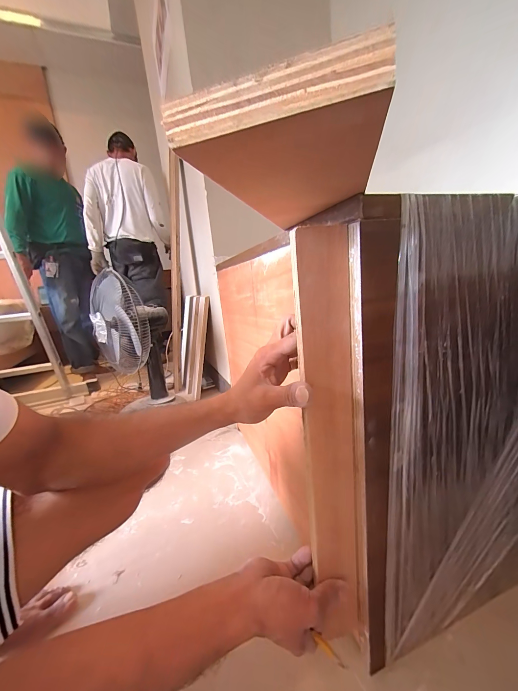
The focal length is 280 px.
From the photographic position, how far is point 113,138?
1.695 m

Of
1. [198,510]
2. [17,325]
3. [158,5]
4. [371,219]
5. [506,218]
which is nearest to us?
[371,219]

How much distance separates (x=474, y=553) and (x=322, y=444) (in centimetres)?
31.0

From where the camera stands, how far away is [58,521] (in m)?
0.349

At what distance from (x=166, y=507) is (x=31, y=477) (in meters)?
0.458

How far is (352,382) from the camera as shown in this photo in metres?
0.285

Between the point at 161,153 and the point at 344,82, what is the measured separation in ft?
7.347

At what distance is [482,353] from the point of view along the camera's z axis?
0.322 m

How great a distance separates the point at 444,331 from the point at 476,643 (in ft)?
1.481

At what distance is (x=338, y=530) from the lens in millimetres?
321

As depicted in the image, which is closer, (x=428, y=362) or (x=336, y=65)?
(x=336, y=65)

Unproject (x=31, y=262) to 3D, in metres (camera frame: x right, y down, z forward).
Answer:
(-1.323, -0.480, 1.607)

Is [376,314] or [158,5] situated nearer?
[376,314]

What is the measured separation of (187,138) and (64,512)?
43.6 centimetres

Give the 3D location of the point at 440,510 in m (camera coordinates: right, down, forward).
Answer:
(0.232, 0.211, 0.353)

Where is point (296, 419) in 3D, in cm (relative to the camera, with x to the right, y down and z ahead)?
(6.4, 12.5, 46.9)

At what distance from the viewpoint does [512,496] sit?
395 mm

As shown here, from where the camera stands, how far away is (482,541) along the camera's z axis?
389 millimetres

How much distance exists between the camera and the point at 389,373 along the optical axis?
281 mm

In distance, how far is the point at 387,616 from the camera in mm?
359

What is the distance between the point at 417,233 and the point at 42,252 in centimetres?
201.2

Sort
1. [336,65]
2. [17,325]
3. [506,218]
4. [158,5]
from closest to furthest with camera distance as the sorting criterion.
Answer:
[336,65] < [506,218] < [158,5] < [17,325]
